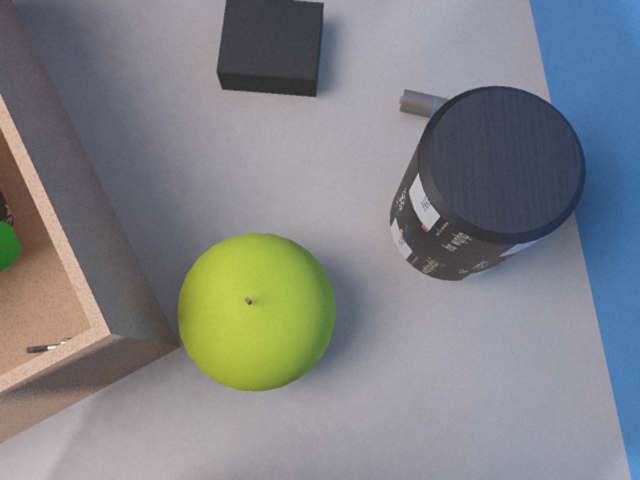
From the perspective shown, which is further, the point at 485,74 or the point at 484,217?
the point at 485,74

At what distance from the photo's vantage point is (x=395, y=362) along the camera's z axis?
0.34 metres

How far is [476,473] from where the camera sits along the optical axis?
0.33 m

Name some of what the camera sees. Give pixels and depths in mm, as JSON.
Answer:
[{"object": "can", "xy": [486, 182], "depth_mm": 252}]

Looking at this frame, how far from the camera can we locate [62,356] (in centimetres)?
22.5

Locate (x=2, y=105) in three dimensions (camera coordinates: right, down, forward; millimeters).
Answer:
(-134, -57, 247)

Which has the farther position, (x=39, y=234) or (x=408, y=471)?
(x=39, y=234)

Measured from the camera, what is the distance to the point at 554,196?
250mm

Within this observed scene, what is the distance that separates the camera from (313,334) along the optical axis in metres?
0.28

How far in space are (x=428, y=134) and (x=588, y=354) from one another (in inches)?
7.09

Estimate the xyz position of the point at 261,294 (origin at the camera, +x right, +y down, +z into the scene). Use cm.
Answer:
(-2.7, 2.6, 27.4)

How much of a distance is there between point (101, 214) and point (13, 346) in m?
0.10

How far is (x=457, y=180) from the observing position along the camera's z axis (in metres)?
0.25

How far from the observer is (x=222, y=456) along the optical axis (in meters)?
0.33

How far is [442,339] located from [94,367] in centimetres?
19.2

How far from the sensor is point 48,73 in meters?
0.38

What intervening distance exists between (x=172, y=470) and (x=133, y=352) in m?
0.09

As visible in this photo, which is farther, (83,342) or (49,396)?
(49,396)
